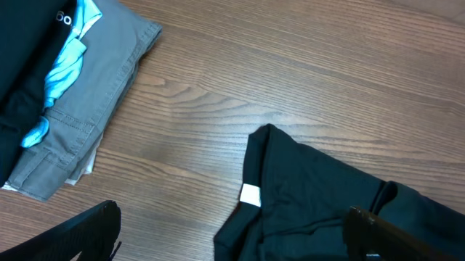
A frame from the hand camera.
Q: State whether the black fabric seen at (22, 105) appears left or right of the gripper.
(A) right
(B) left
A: B
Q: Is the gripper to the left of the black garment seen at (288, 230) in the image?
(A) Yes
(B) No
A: A
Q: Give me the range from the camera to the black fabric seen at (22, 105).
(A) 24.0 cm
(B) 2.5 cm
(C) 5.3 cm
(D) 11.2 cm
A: A
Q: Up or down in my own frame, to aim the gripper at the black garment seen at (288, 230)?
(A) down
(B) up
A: A
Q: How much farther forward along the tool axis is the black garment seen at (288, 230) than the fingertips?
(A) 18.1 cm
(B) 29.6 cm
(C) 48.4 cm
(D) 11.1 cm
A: A
